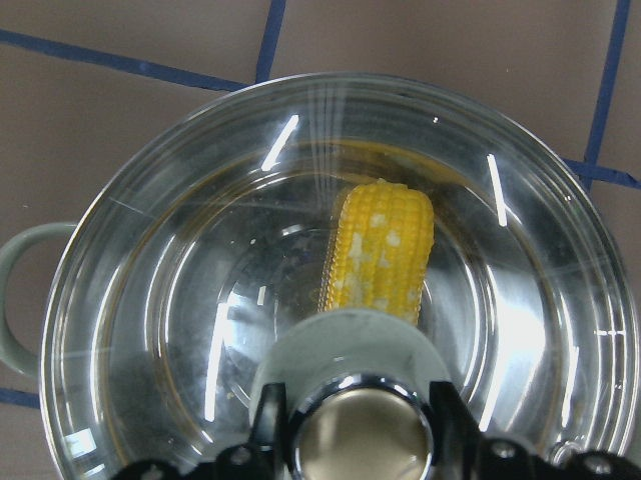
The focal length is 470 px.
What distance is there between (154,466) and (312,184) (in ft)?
0.570

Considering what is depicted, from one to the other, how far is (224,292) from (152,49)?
17.1 cm

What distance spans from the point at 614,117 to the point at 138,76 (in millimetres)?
332

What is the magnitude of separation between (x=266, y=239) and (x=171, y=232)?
67mm

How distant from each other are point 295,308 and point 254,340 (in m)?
0.032

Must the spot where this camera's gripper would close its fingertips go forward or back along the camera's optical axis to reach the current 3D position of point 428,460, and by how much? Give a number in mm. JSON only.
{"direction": "back", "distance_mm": 27}

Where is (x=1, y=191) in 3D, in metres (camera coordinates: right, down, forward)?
(-0.215, -0.033, 0.311)

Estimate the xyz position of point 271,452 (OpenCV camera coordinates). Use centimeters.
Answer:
(-1.3, 5.3, 11.6)

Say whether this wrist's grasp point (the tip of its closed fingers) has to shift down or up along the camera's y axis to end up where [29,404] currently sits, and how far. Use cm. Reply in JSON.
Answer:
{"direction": "down", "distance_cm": 5.5}

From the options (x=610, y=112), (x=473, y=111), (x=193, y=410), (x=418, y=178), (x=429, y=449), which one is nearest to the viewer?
(x=429, y=449)

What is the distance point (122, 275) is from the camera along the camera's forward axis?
209 mm

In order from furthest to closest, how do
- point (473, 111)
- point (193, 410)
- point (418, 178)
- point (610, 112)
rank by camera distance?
point (610, 112)
point (193, 410)
point (418, 178)
point (473, 111)

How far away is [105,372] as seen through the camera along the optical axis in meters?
0.205

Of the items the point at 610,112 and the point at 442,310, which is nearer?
the point at 442,310

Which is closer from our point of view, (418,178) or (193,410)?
(418,178)

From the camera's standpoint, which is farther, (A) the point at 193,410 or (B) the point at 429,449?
(A) the point at 193,410

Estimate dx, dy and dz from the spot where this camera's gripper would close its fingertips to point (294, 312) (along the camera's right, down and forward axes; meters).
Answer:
(-0.029, -0.013, 0.127)

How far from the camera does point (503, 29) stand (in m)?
0.323

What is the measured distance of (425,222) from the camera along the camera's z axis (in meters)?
0.231

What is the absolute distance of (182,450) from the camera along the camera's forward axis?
23.5 cm

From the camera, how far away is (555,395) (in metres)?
0.212

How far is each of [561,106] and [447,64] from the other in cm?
8.7

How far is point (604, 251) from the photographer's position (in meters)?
0.195

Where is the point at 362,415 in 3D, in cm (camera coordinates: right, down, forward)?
(1.1, 5.0, 13.3)

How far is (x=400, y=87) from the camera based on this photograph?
0.193 m

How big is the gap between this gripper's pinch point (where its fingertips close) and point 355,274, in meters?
0.083

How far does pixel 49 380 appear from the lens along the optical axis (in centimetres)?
18.4
